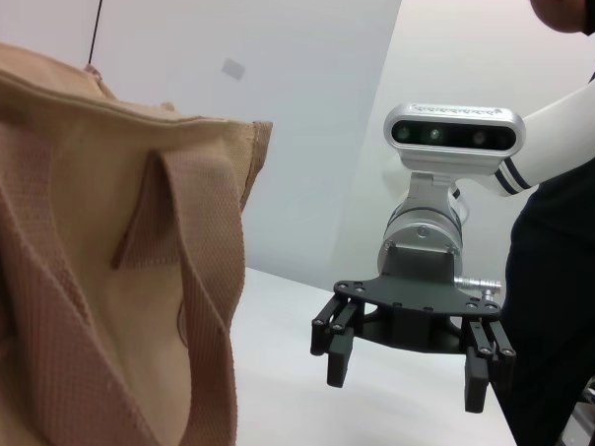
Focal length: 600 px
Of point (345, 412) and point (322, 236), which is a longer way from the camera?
Farther: point (322, 236)

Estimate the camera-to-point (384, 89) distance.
Roughly 142.4 centimetres.

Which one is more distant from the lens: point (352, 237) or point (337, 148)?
That would be point (352, 237).

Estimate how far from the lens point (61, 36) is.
About 71.7 centimetres from the camera.

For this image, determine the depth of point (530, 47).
Looks like 144.5 centimetres.

